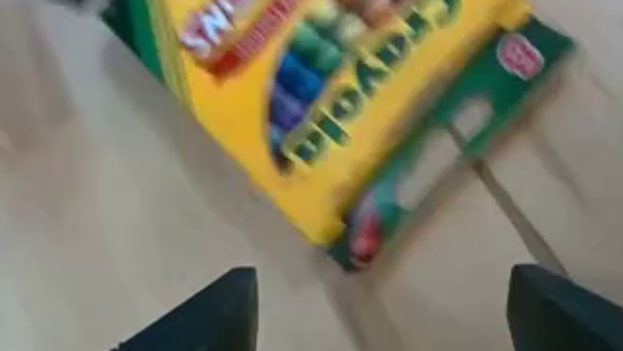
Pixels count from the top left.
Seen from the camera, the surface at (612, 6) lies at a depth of 0.143 meters.
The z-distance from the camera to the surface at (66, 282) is 0.174 meters.
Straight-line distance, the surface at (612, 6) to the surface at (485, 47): 0.034 meters.
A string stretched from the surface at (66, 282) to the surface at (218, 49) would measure 0.076 meters.
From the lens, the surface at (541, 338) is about 0.091 meters away.
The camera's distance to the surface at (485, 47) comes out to 0.136 meters.
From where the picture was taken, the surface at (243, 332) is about 0.094 meters away.
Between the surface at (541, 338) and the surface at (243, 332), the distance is 0.044 meters.
